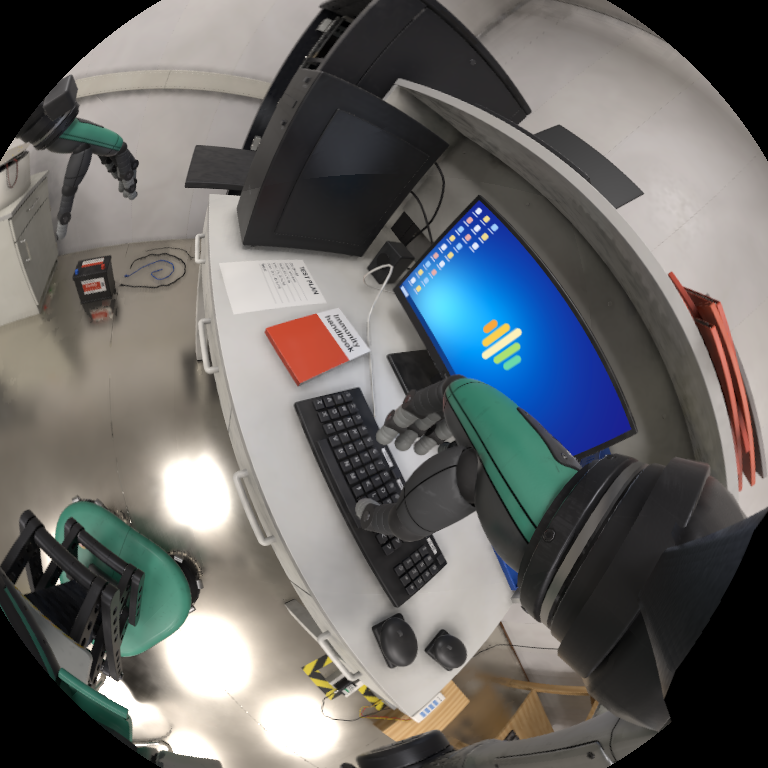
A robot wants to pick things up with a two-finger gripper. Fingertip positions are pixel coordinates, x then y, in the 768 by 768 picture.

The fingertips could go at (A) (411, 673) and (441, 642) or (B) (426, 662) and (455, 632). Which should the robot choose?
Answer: B

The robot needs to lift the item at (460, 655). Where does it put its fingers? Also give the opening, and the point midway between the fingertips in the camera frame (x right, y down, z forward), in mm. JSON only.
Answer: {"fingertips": [[430, 667], [455, 631]], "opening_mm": 88, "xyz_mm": [106, 475, 301]}

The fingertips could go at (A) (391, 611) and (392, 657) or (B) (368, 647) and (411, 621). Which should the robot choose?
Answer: B

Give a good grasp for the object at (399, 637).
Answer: [[371, 652], [412, 625]]

